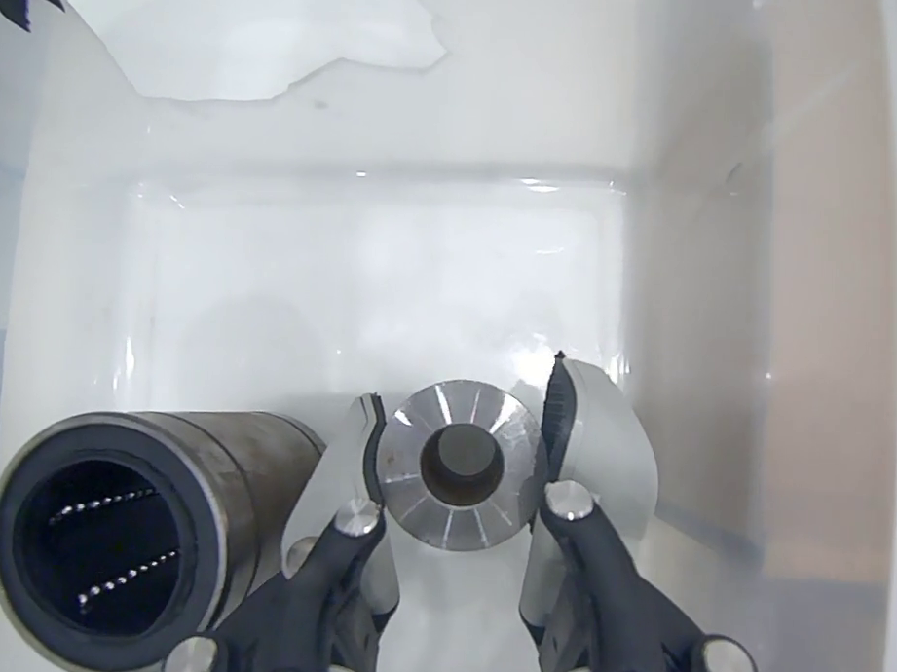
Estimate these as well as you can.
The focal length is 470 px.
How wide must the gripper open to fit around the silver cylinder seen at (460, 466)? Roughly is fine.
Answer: 4 centimeters.
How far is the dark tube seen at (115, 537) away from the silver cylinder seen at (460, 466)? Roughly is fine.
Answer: 9 centimeters.
